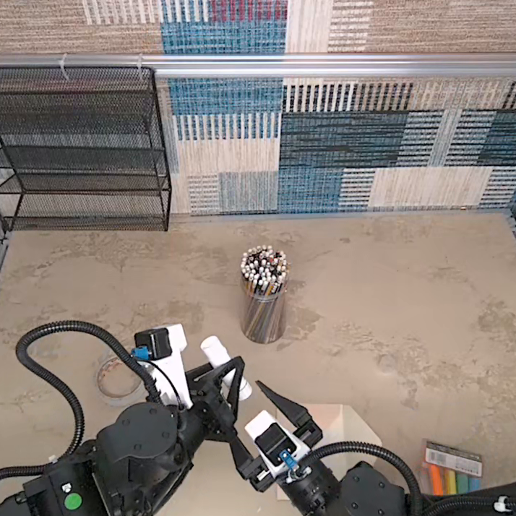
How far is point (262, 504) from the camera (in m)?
0.843
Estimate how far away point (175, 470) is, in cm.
56.6
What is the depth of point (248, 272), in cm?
89.5
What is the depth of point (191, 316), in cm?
106.4
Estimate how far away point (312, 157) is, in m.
1.154
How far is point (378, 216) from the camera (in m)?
1.235
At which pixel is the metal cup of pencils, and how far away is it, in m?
(263, 269), 0.893 m
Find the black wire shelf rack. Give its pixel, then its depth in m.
(50, 149), 1.117 m
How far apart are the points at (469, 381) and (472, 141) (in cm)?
49.2
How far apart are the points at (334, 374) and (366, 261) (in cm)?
28.8
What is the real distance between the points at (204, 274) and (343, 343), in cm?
31.6
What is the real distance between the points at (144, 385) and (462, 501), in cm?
34.4
